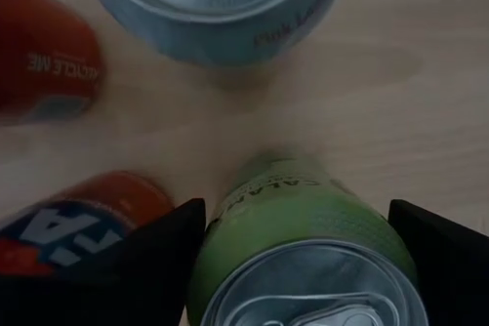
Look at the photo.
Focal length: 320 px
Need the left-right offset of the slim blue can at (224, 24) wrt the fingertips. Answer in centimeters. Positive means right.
-2.0
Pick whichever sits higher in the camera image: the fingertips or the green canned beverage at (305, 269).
The fingertips.
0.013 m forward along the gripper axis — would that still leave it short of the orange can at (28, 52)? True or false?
True.
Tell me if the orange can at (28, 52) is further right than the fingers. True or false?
False.
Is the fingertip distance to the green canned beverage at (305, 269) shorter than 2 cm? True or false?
False.
